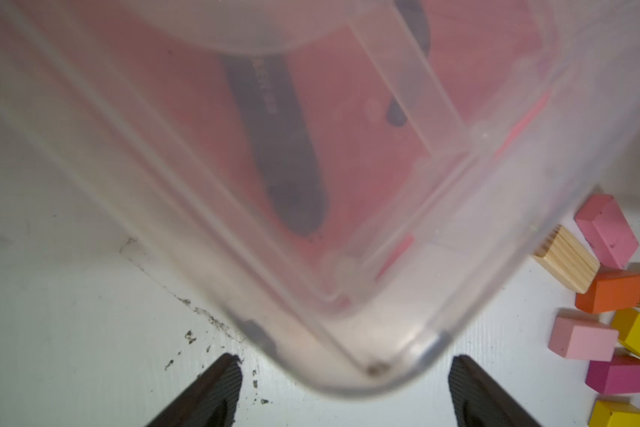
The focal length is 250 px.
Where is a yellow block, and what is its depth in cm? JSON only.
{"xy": [616, 421], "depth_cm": 24.4}
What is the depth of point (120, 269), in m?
0.136
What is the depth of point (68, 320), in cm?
13.3
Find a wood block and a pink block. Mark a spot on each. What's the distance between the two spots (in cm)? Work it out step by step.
Wood block: pixel (562, 254), depth ≈ 20.1 cm
Pink block: pixel (601, 221), depth ≈ 20.8 cm
Difference across the image ≈ 4.6 cm
Depth difference = 20.8 - 20.1 = 0.7 cm
Straight-line distance = sqrt(difference across the image^2 + depth difference^2) = sqrt(4.6^2 + 0.7^2) = 4.7 cm
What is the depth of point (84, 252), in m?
0.131
